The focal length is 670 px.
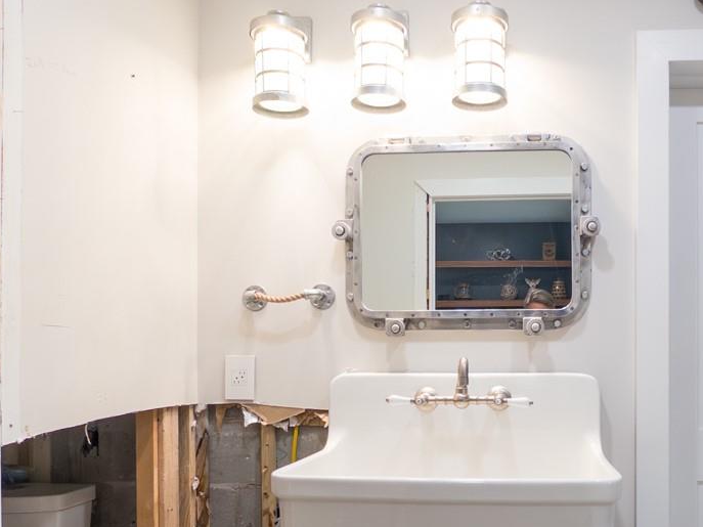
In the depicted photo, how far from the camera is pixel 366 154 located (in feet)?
5.77

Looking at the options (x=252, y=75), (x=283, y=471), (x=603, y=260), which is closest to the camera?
(x=283, y=471)

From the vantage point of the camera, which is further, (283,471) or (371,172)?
(371,172)

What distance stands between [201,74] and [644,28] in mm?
1131

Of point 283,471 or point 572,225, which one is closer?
point 283,471

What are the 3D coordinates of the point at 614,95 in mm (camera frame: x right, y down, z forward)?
(667, -413, 1649)

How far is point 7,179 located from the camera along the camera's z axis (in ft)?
4.13

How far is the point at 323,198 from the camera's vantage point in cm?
179

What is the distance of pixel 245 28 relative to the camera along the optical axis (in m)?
1.92

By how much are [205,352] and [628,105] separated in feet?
4.08

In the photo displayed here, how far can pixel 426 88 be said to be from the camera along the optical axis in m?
1.76

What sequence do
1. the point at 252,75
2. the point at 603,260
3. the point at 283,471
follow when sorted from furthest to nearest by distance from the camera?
the point at 252,75 > the point at 603,260 > the point at 283,471

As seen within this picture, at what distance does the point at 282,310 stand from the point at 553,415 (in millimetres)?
738

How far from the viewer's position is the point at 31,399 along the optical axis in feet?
4.10

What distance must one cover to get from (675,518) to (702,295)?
1.95 ft

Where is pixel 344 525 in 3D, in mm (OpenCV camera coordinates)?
(-8, 494, 1216)

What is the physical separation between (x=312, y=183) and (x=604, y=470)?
102 centimetres

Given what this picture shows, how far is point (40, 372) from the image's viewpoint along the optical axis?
1278 millimetres

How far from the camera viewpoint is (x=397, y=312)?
168 centimetres

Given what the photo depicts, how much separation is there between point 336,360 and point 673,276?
909mm

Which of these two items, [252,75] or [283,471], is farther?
[252,75]

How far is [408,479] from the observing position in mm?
1164

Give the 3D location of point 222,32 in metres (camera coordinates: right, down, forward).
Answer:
(-0.30, -0.57, 1.93)
